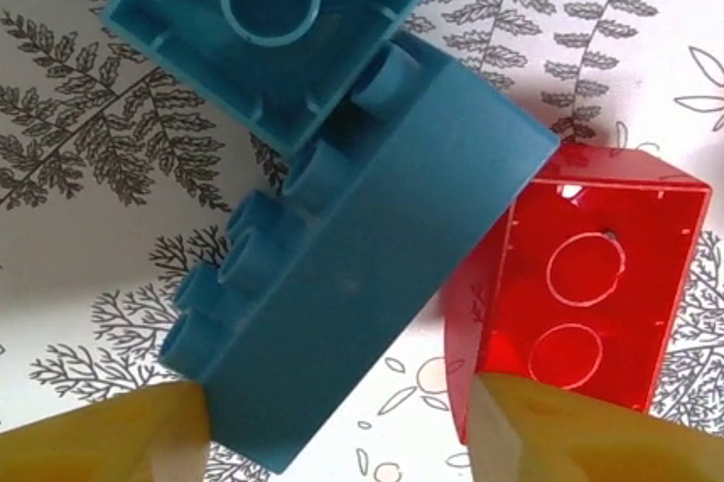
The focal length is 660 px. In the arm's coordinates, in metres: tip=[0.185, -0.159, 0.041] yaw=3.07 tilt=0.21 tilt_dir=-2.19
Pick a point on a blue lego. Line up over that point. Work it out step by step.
Blue lego: pixel (351, 246)
Going straight down, the gripper lands at: (335, 403)
Offset right in the picture ≈ 0.002 m
Offset up in the picture ≈ 0.024 m
Picture right, in the arm's axes = (cos(yaw), sin(yaw)) = (cos(3.07), sin(3.07)) = (-0.997, 0.072)
Picture up, in the arm's axes = (-sin(yaw), cos(yaw)) = (-0.072, -0.997)
Move = offset right × picture right + offset up × picture up = 0.002 × (-0.997, 0.072) + 0.024 × (-0.072, -0.997) = (-0.004, -0.024) m
Target = tip + move = (0.185, -0.159) + (-0.004, -0.024) = (0.181, -0.183) m
Length of the move = √((-0.004)² + (-0.024)²) = 0.024 m
Lined up before the move (within 0.02 m)? 0.024 ≥ 0.02, so no
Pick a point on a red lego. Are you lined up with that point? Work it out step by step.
Red lego: pixel (579, 297)
Going straight down, the gripper lands at: (335, 403)
Offset right in the picture ≈ 0.040 m
Offset up in the picture ≈ 0.009 m
Picture right, in the arm's axes = (cos(yaw), sin(yaw)) = (cos(3.07), sin(3.07)) = (-0.997, 0.072)
Picture up, in the arm's axes = (-sin(yaw), cos(yaw)) = (-0.072, -0.997)
Move = offset right × picture right + offset up × picture up = 0.040 × (-0.997, 0.072) + 0.009 × (-0.072, -0.997) = (-0.041, -0.006) m
Target = tip + move = (0.185, -0.159) + (-0.041, -0.006) = (0.144, -0.165) m
Length of the move = √((-0.041)² + (-0.006)²) = 0.041 m
Lined up (within 0.02 m)? 0.041 ≥ 0.02, so no
